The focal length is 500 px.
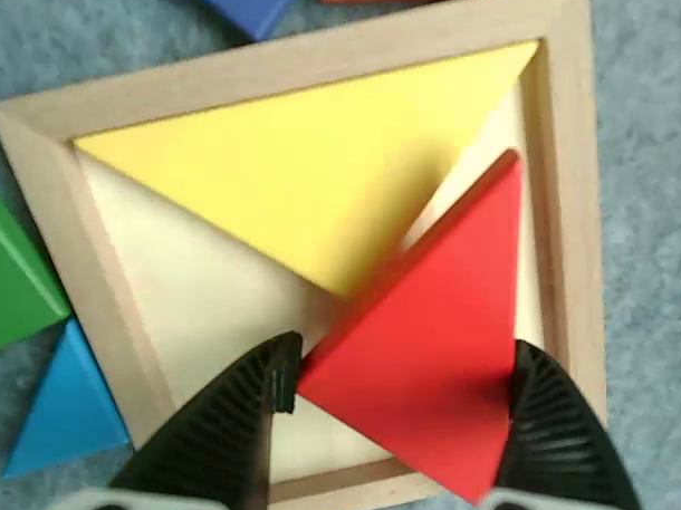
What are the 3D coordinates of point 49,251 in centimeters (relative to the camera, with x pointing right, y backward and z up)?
(-6.3, -11.2, 0.1)

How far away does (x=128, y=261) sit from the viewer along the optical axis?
0.396ft

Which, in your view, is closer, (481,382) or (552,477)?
(552,477)

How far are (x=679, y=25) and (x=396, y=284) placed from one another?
0.09 meters

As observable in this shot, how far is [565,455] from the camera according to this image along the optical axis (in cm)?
8.3

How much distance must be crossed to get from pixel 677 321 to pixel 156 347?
13.7 cm

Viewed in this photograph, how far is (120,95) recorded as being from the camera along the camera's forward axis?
0.333ft

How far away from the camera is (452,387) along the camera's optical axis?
0.355ft

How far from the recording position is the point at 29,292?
0.11 metres

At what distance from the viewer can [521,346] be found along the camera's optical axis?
109mm

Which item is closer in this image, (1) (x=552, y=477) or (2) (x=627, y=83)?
(1) (x=552, y=477)

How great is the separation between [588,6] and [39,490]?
18.1 centimetres

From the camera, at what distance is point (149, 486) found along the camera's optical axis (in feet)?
0.26

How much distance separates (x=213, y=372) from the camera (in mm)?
131

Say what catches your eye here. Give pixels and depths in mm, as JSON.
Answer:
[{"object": "red triangle", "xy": [438, 343], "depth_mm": 101}, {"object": "large yellow triangle", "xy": [313, 186], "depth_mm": 113}, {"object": "square wooden tray", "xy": [572, 186], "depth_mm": 119}]

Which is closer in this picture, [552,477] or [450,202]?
[552,477]

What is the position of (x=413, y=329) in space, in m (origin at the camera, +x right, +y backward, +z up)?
(0.015, -0.100, -0.015)
